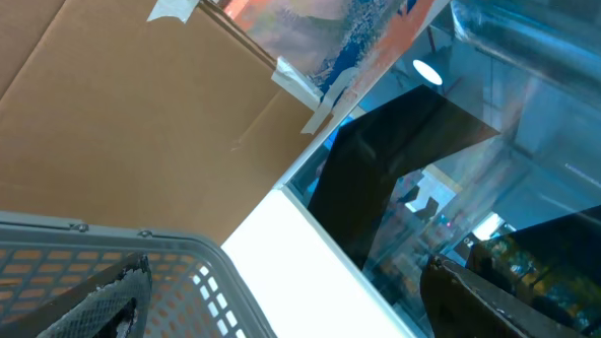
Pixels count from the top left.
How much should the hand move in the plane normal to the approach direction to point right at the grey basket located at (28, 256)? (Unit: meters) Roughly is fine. The gripper should go 0.31 m left and 0.21 m down.
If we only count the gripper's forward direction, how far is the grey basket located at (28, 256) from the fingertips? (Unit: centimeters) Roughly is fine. Approximately 23 cm.
